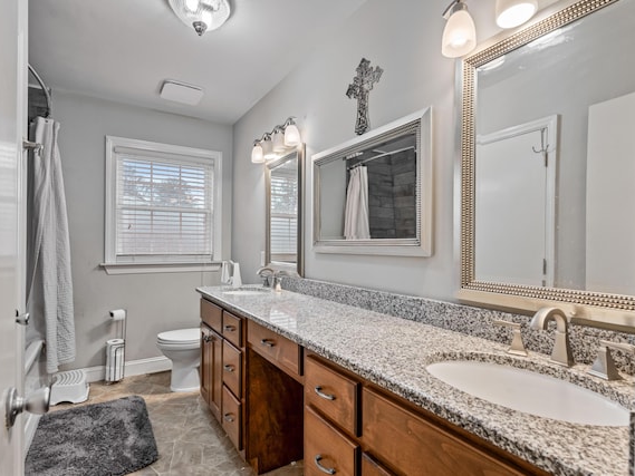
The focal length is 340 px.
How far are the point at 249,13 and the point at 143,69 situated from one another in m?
1.06

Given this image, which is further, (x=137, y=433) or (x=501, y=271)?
(x=137, y=433)

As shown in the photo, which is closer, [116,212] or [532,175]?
[532,175]

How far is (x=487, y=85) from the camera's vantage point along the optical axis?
1269 mm

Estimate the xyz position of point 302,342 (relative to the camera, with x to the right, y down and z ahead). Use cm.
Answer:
(-5, 37, 120)

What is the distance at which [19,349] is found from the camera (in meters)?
0.98

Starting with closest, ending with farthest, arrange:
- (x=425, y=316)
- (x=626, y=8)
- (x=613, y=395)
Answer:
1. (x=613, y=395)
2. (x=626, y=8)
3. (x=425, y=316)

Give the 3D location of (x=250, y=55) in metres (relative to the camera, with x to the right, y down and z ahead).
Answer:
(-0.46, -1.25, 2.32)

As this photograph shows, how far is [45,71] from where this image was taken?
248cm

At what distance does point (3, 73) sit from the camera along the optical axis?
650 mm

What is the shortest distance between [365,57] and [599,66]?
1.13 metres

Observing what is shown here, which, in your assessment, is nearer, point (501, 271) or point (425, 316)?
point (501, 271)

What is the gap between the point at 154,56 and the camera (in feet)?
7.55

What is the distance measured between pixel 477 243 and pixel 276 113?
2.03m

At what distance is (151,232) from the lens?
3.20 meters

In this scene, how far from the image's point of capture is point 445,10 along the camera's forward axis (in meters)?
1.31

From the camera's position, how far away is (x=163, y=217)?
3.25m

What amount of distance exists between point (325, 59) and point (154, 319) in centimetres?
267

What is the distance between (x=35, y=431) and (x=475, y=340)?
256 centimetres

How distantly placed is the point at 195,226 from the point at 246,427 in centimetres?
219

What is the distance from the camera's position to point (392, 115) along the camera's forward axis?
169 cm

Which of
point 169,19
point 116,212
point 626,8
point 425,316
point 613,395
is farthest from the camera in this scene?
point 116,212

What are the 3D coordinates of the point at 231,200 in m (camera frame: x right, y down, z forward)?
(-0.92, -0.40, 3.60)
